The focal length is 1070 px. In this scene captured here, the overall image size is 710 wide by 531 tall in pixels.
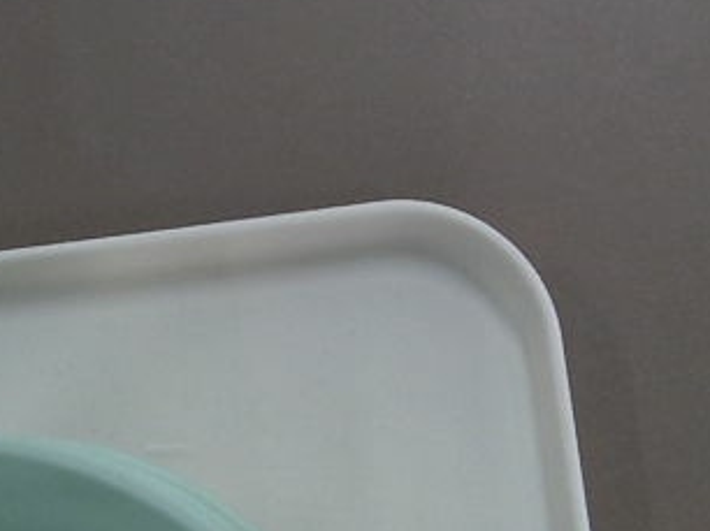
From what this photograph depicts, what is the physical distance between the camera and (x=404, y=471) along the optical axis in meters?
0.238

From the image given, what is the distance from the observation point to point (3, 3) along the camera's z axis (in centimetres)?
26.0

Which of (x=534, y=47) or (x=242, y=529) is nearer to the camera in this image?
(x=242, y=529)

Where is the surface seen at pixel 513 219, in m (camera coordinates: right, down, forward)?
(0.036, -0.011, 0.250)

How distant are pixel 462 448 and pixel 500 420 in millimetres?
10

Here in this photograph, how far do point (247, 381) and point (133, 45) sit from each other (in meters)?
0.086

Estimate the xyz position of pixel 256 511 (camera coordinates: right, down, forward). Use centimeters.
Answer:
(-2.2, 5.5, 23.8)

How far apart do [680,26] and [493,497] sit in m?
0.117

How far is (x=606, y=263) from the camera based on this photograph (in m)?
0.248

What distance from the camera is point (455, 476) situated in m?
0.238

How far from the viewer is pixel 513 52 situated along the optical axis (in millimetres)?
256

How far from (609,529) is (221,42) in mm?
143

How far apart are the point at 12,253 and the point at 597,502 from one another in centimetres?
14.4

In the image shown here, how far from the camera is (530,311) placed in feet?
0.788

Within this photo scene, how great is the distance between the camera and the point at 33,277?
0.246 m

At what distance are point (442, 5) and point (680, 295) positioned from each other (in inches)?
3.42

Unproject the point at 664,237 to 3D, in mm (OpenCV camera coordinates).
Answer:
(70, -6, 248)

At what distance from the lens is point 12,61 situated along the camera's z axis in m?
0.258

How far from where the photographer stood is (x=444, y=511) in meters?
0.237
